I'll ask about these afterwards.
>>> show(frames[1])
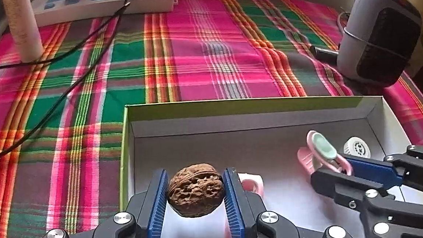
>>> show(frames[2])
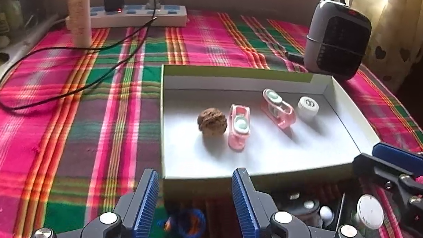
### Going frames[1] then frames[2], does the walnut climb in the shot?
yes

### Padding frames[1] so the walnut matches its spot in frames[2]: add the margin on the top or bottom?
bottom

